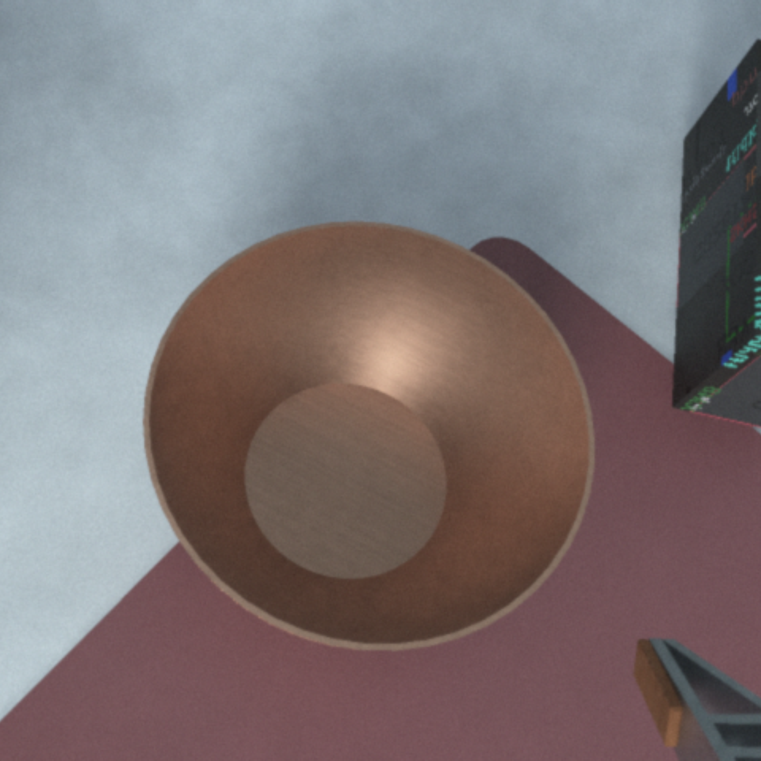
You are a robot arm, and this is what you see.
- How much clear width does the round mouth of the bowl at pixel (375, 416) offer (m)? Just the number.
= 0.088
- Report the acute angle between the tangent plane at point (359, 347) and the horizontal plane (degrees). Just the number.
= 54
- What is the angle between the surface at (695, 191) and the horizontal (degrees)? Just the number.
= 90
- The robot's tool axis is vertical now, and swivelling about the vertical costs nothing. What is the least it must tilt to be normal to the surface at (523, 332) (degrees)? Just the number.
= 74
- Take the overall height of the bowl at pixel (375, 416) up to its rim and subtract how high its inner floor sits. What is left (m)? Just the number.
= 0.039
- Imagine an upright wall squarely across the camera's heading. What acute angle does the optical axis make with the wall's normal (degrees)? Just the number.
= 65
